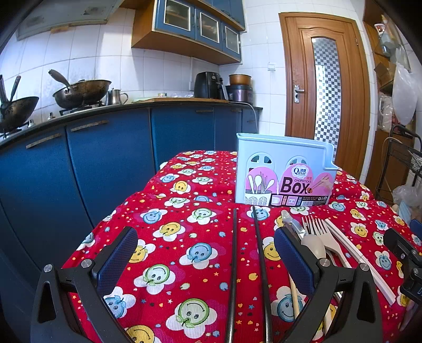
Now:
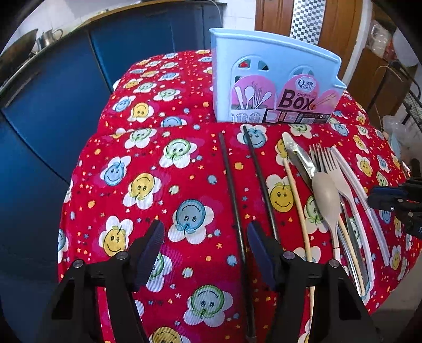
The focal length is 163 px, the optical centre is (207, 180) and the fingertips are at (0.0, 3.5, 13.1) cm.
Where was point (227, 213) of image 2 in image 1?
[228, 255]
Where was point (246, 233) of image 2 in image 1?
[239, 270]
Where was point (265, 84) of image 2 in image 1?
[269, 173]
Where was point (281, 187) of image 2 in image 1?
[274, 244]
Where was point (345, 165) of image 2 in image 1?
[336, 231]
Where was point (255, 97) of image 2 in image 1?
[262, 184]
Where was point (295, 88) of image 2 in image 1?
[292, 175]
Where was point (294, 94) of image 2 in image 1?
[292, 180]
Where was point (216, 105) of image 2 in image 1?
[236, 190]
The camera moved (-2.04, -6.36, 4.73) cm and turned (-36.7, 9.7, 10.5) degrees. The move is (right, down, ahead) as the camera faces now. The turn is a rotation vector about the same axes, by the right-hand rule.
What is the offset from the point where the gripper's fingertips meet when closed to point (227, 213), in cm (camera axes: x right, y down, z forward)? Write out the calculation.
Match in image 1: (228, 255)
Lens distortion: too large to triangulate
Estimated depth ≈ 13.7 cm
Right of the camera = (x - centre x) · depth / focal length = (227 - 207) · 13.7 / 163 = 1.7 cm
Down from the camera = (y - centre y) · depth / focal length = (213 - 180) · 13.7 / 163 = 2.8 cm
From the fingertips = (right, down, depth) - fingertips = (1.7, 2.8, 13.7) - (0.0, 3.5, 13.1) = (1.7, -0.7, 0.6) cm
Between the fingers? maybe
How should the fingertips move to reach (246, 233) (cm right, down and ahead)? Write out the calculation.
Match in image 1: (239, 270)
Lens distortion: too large to triangulate
Estimated depth ≈ 12.7 cm
Right of the camera ≈ 3.2 cm
Down from the camera ≈ 4.3 cm
From the fingertips = (right, down, depth) - fingertips = (3.2, 4.3, 12.7) - (0.0, 3.5, 13.1) = (3.2, 0.8, -0.4) cm
Between the fingers? maybe
